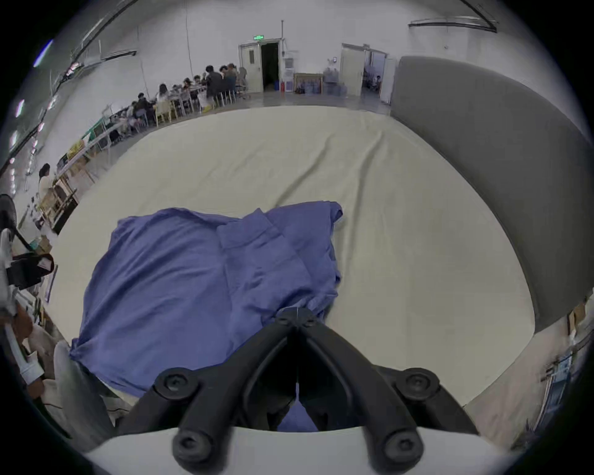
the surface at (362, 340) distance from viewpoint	7.6 in
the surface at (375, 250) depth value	10.9 in
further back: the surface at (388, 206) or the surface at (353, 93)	The surface at (353, 93)
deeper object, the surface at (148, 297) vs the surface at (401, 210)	The surface at (401, 210)
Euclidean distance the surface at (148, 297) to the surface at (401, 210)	20.2 in
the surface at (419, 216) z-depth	12.9 in
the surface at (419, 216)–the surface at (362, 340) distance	11.5 in
